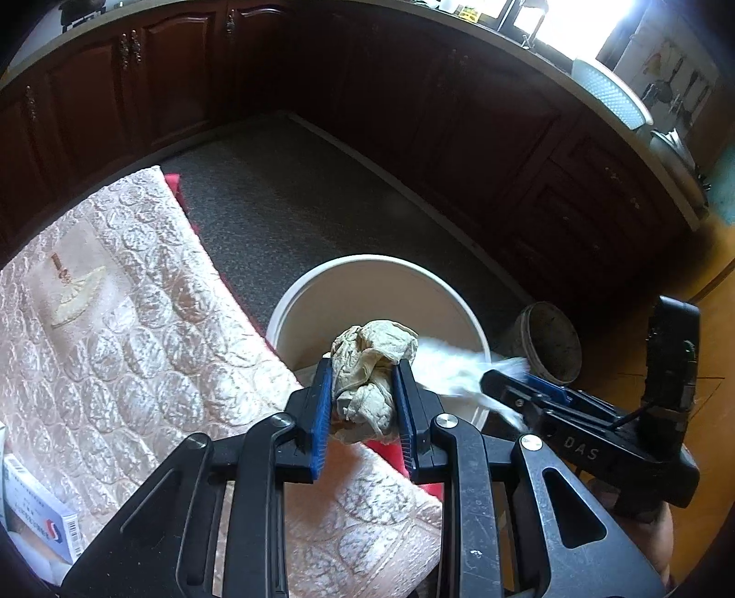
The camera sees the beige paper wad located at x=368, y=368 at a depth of 4.1in.
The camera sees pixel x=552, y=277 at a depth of 35.0in.
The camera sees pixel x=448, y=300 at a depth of 14.4in.
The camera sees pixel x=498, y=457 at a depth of 2.5in.
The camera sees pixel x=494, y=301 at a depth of 39.1in.
